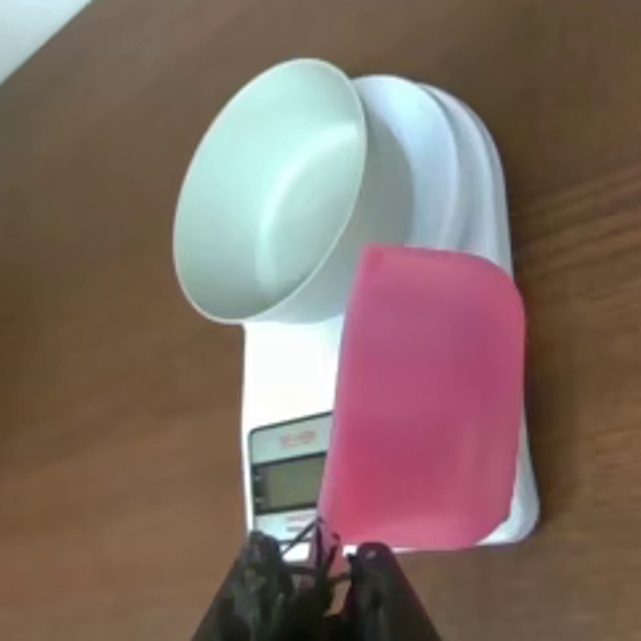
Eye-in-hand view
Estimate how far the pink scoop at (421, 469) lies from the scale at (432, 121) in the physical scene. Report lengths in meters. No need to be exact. 0.29 meters
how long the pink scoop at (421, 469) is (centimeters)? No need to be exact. 4 centimeters
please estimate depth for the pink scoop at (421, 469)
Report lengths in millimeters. 106 millimeters
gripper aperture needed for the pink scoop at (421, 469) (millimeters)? 24 millimeters
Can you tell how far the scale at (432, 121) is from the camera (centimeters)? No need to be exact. 38 centimeters
